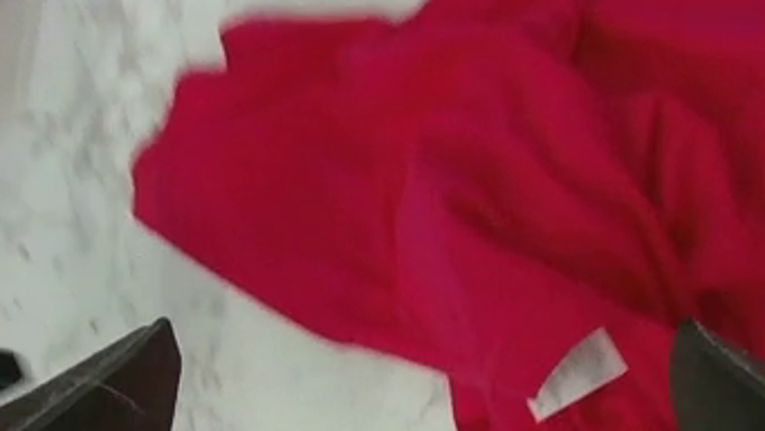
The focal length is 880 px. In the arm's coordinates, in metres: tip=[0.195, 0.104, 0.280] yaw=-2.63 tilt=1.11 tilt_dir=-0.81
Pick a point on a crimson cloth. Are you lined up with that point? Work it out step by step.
Crimson cloth: at (732, 126)
Spot straight below the gripper: (689, 373)
Gap right in the picture: about 0.027 m
Gap up in the picture: about 0.107 m
Picture right, in the arm's axes = (cos(yaw), sin(yaw)) = (cos(-2.63), sin(-2.63)) = (-0.872, -0.490)
Picture up, in the arm's axes = (-sin(yaw), cos(yaw)) = (0.490, -0.872)
Move = gap right * picture right + gap up * picture up = 0.027 * (-0.872, -0.490) + 0.107 * (0.490, -0.872) = (0.029, -0.107) m
New position = tip + move = (0.195, 0.104) + (0.029, -0.107) = (0.224, -0.003) m
Length of the move = sqrt(0.029^2 + (-0.107)^2) = 0.111 m
Lined up (within 0.02 m)? 0.111 >= 0.02, so no
